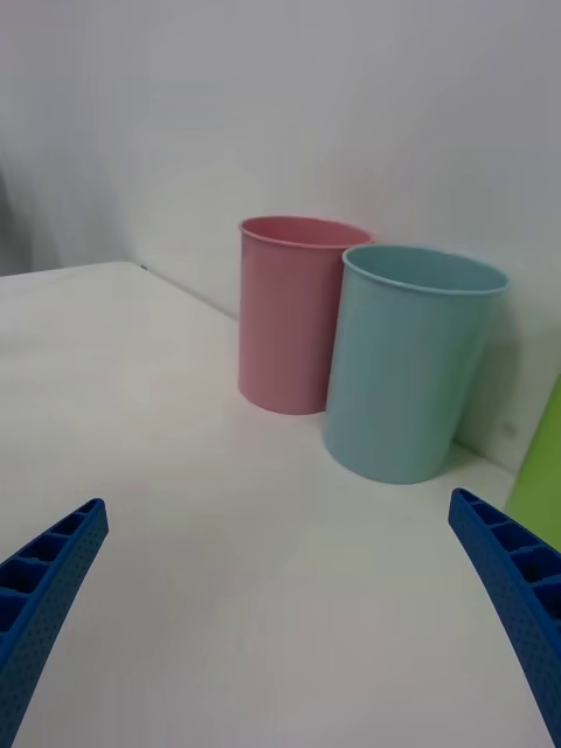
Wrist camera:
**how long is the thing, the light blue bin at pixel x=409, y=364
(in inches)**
10.4 in.

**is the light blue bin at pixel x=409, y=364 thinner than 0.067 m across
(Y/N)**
N.

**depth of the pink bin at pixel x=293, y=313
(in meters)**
0.529 m.

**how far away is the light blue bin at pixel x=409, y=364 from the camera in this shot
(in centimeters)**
42.8 cm.

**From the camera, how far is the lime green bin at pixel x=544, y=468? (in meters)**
0.364 m.

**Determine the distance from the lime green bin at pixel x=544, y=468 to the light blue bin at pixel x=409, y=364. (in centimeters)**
13.9 cm.

